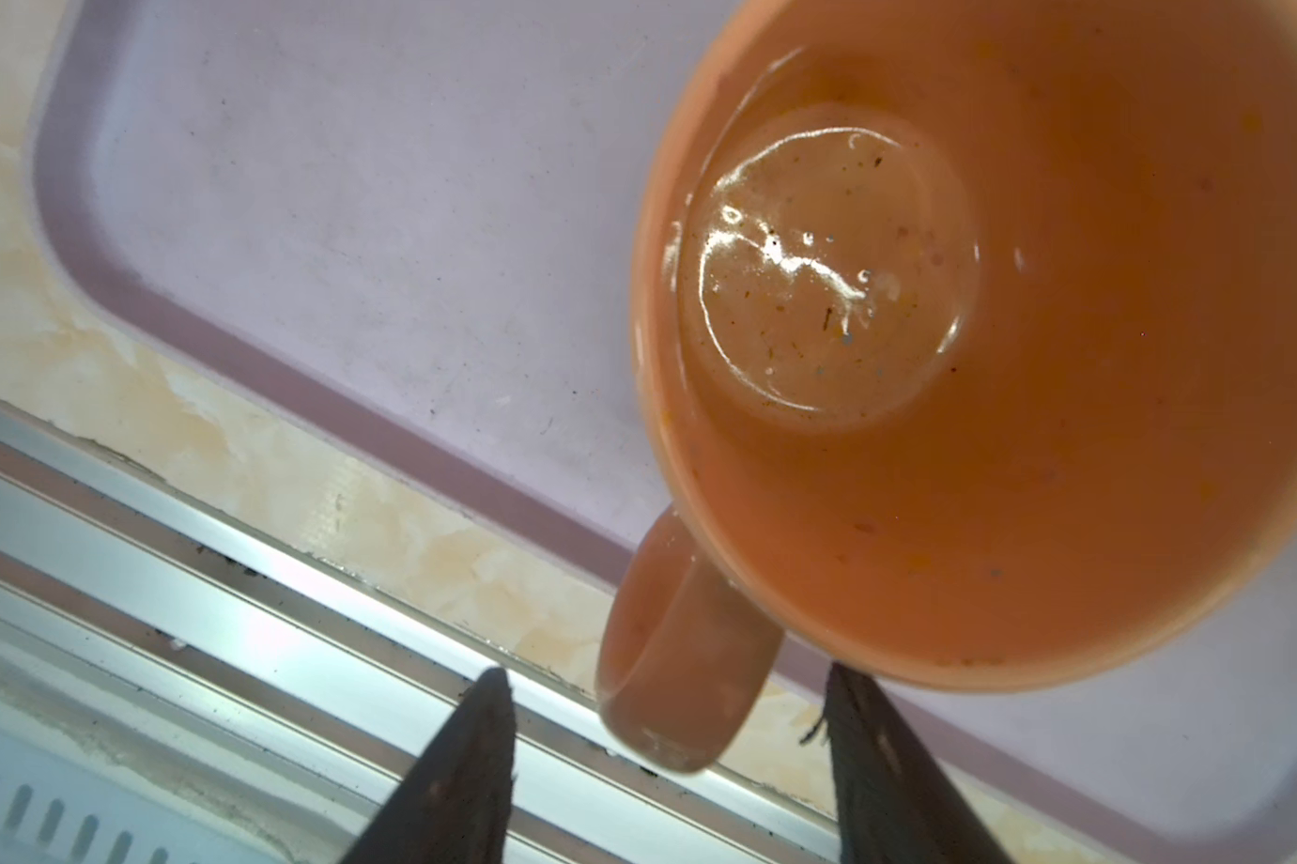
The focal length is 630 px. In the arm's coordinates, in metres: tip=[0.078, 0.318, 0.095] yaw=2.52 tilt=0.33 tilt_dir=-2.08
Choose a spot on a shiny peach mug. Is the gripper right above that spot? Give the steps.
Shiny peach mug: at (1013, 293)
Where the gripper would land: (672, 491)
Offset right in the picture ≈ 0.077 m
Offset up in the picture ≈ 0.053 m
Picture right, in the arm's axes = (cos(yaw), sin(yaw)) = (cos(2.52), sin(2.52)) = (-0.813, 0.582)
Picture up, in the arm's axes = (-sin(yaw), cos(yaw)) = (-0.582, -0.813)
Move = offset right * picture right + offset up * picture up = 0.077 * (-0.813, 0.582) + 0.053 * (-0.582, -0.813) = (-0.093, 0.002) m
New position = tip + move = (0.078, 0.318) + (-0.093, 0.002) = (-0.015, 0.320) m
Length of the move = sqrt((-0.093)^2 + 0.002^2) = 0.093 m
Lined up (within 0.02 m)? 0.093 >= 0.02, so no
